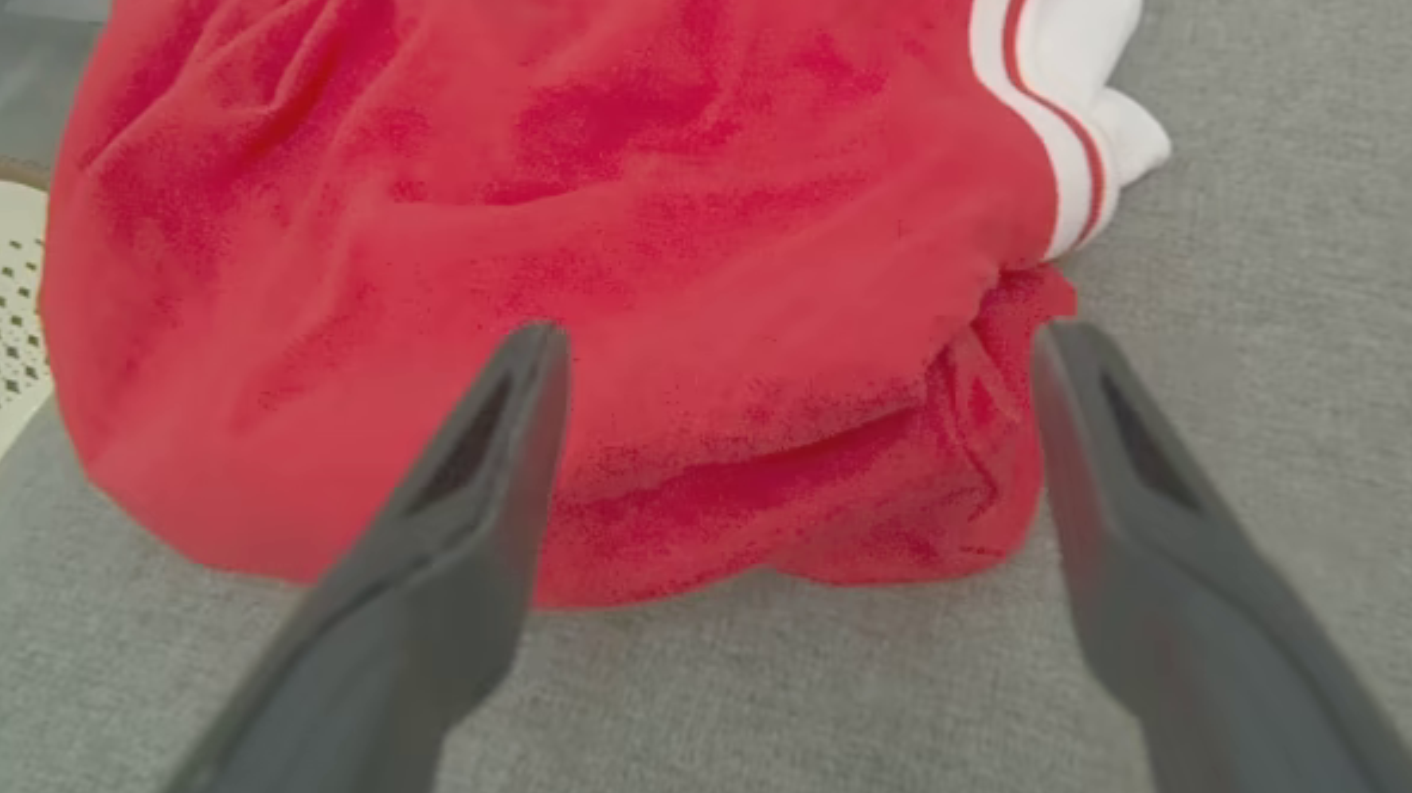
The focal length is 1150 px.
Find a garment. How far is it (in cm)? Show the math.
Location: (674, 101)
Edges: (48, 238), (1165, 151)
Size in the image = sqrt((1165 - 48)^2 + (238 - 151)^2) = 1120 px
Physical size: about 22.2 cm
Distance from the camera = focal length * physical size / size in the image = 1150 * 22.2 / 1120 = 22.8 cm
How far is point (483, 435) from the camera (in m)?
0.091
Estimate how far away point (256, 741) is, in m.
0.066
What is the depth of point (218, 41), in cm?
23.9
